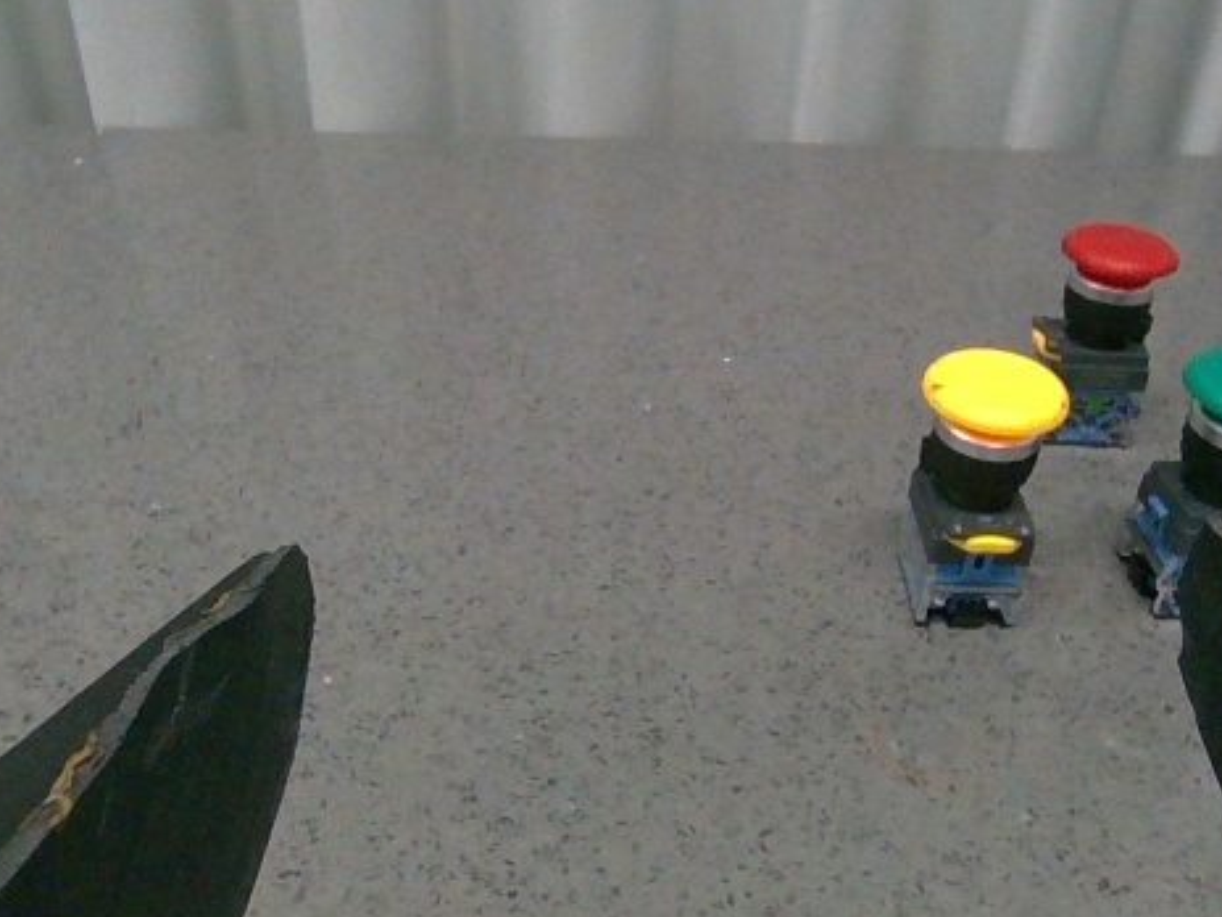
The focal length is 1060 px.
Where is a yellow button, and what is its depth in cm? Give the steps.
Location: (991, 393)
Opposite edges: (922, 383), (1068, 408)
Apparent size = √((1068 - 922)² + (408 - 383)²) = 148 px
True size ≈ 3.8 cm
Depth = focal length × true size / apparent size = 1060 × 3.8 / 148 = 27.2 cm
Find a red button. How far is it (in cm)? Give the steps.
Location: (1120, 256)
Opposite edges: (1067, 256), (1178, 256)
Apparent size = 1178 - 1067 = 111 px
True size ≈ 3.6 cm
Depth = focal length × true size / apparent size = 1060 × 3.6 / 111 = 34.4 cm
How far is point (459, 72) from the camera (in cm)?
70.0
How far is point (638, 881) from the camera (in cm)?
23.2
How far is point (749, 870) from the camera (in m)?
0.234
